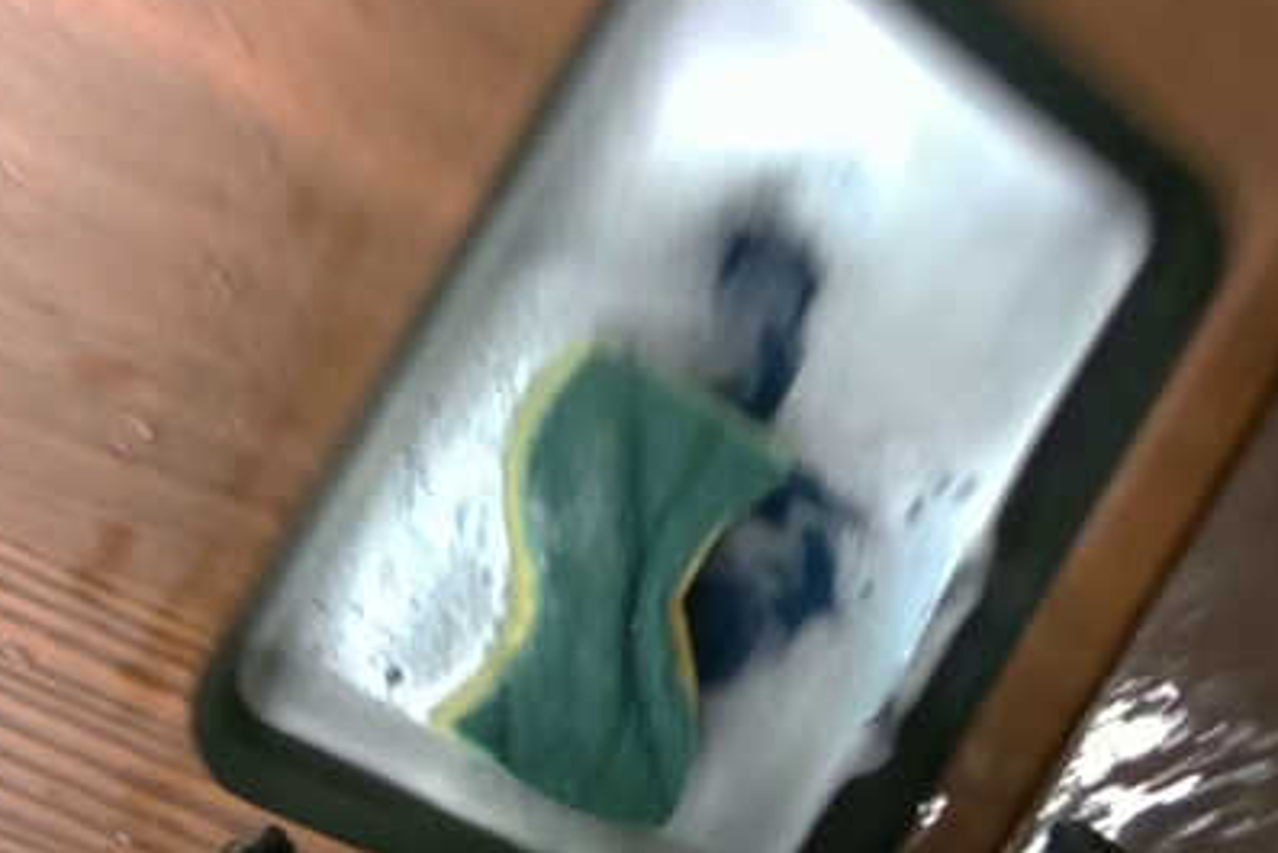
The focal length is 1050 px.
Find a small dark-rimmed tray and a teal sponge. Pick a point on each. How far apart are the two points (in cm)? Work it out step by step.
Small dark-rimmed tray: at (288, 748), depth: about 27.7 cm
Teal sponge: at (610, 577), depth: about 27.0 cm
Difference in the image plane: about 9.7 cm
Depth difference = 27.7 - 27.0 = 0.7 cm
Straight-line distance = sqrt(difference in the image plane^2 + depth difference^2) = sqrt(9.7^2 + 0.7^2) = 9.7 cm
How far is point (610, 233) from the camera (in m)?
0.282
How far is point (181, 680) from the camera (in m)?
0.274
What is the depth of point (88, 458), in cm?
26.1
